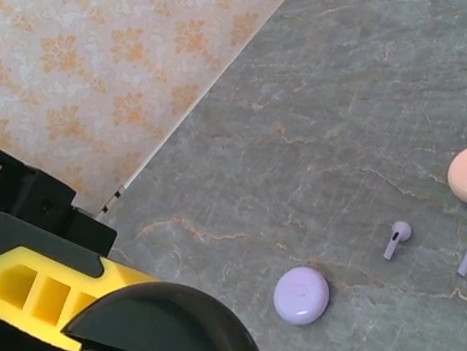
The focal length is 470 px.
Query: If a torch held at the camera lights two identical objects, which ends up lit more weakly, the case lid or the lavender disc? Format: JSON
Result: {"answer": "the lavender disc"}
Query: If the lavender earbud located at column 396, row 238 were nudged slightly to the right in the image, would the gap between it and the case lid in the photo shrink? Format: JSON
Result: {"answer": "no"}
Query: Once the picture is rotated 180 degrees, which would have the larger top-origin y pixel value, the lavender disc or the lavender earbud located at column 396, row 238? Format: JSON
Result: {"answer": "the lavender earbud"}
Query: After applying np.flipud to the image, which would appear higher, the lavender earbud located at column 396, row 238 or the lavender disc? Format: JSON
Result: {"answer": "the lavender disc"}
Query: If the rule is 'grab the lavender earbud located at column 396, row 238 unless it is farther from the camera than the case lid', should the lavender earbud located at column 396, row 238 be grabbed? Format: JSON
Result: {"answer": "no"}
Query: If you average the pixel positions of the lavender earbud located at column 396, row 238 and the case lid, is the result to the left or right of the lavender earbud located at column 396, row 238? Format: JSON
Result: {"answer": "left"}
